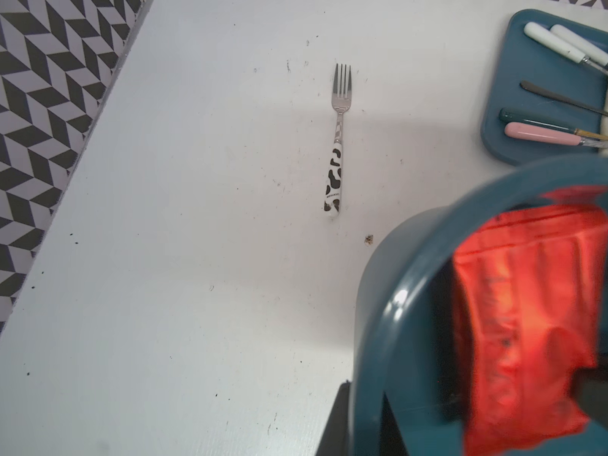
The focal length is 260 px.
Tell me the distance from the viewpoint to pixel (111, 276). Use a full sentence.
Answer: Pixel (111, 276) is at a depth of 0.311 metres.
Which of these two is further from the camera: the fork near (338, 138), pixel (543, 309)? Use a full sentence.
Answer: Of the fork near (338, 138) and pixel (543, 309), the camera is farther from the fork near (338, 138).
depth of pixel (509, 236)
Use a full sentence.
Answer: The estimated depth of pixel (509, 236) from the camera is 0.080 metres.
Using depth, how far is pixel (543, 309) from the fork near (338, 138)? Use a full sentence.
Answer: The real-world distance between pixel (543, 309) and the fork near (338, 138) is approximately 0.274 metres.
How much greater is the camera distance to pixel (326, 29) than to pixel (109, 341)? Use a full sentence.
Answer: Subtracting the depth of pixel (109, 341) from that of pixel (326, 29) gives 0.089 metres.
